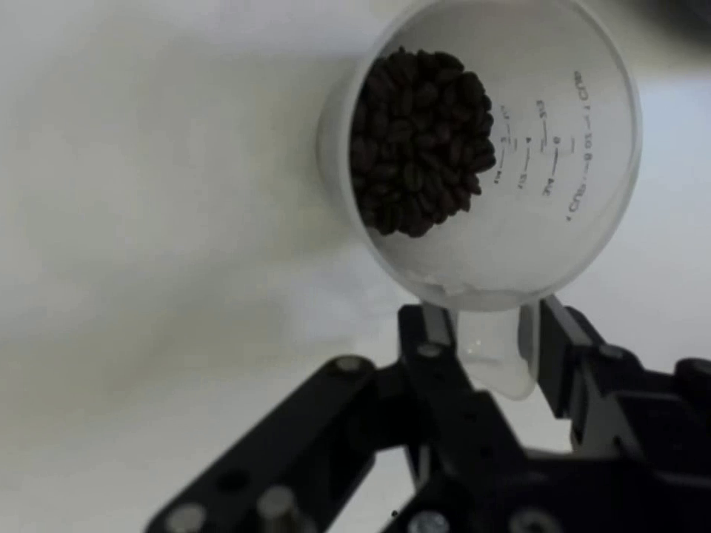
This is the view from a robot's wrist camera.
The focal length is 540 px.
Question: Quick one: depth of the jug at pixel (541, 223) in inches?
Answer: About 6.8 inches.

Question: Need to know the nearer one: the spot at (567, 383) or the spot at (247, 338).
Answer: The spot at (567, 383).

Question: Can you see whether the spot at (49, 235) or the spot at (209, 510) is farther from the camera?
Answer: The spot at (49, 235).

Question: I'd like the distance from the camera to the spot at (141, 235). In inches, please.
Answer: About 8.0 inches.

